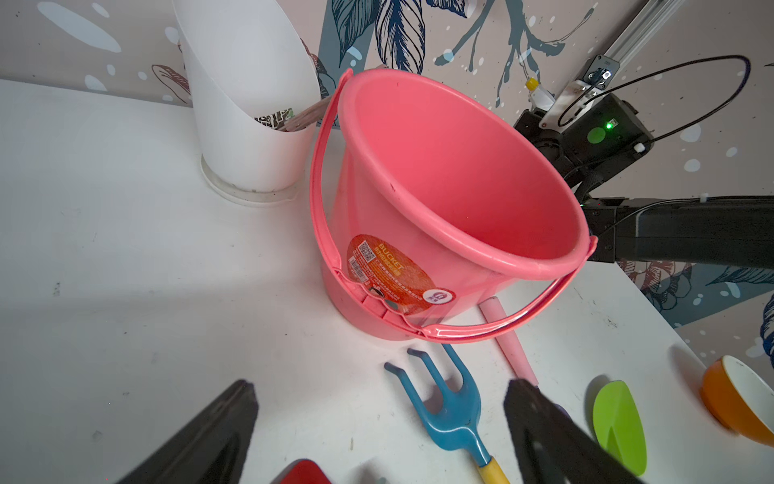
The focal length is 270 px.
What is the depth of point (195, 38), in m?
0.232
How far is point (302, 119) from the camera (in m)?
0.277
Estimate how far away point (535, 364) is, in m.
0.349
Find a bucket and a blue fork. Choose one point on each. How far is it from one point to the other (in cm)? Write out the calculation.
Bucket: pixel (442, 230), depth: about 14.2 cm
Blue fork: pixel (450, 426), depth: about 24.0 cm
Offset in the image plane: about 16.2 cm
Depth offset = 24.0 - 14.2 = 9.8 cm
Total distance = sqrt(offset in the image plane^2 + depth offset^2) = sqrt(16.2^2 + 9.8^2) = 18.9 cm
